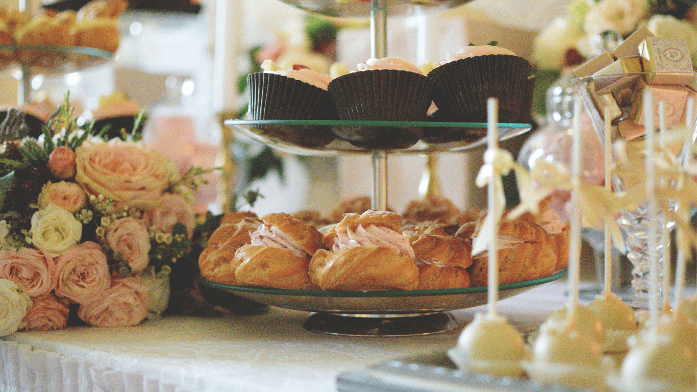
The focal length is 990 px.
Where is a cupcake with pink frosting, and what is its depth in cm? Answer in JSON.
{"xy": [482, 84], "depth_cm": 72.1}
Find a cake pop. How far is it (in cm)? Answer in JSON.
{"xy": [574, 320], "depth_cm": 53.7}
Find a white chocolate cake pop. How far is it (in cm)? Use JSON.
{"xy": [490, 328], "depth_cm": 52.1}
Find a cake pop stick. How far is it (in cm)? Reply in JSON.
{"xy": [650, 206], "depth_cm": 54.3}
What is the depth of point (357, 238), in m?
0.684
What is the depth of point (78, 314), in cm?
80.5
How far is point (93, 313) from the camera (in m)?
0.800
